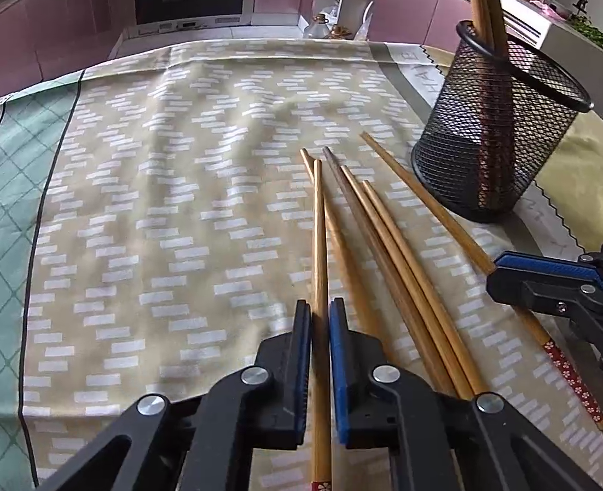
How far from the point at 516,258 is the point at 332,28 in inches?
64.68

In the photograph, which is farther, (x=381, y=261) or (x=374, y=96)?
(x=374, y=96)

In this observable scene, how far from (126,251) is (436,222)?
16.8 centimetres

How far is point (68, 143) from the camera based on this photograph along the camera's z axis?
184 mm

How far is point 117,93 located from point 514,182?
28.9 cm

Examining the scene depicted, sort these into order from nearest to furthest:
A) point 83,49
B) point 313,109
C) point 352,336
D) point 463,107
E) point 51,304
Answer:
point 352,336 < point 51,304 < point 463,107 < point 313,109 < point 83,49

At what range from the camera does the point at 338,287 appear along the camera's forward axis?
0.154 metres

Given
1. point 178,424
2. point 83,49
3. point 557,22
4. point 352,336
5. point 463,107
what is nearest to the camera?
point 178,424

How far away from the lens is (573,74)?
586mm

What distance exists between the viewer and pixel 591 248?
0.622ft

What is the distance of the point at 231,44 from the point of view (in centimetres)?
26.1

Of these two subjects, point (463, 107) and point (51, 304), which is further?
point (463, 107)

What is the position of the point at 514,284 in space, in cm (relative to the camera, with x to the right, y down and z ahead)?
(9.6, 1.9, 13.1)

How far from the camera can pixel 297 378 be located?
84 millimetres

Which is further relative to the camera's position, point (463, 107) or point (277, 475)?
point (463, 107)

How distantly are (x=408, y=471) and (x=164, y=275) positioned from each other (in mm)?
128

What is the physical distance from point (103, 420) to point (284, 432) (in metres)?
0.085

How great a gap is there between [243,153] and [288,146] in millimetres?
30

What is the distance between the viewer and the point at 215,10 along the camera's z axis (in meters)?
1.860

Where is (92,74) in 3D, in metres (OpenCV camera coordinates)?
(-0.182, -0.141, 0.220)

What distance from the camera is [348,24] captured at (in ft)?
4.913

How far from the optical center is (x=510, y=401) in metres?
0.127

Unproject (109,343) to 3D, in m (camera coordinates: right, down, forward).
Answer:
(-0.082, 0.043, 0.123)
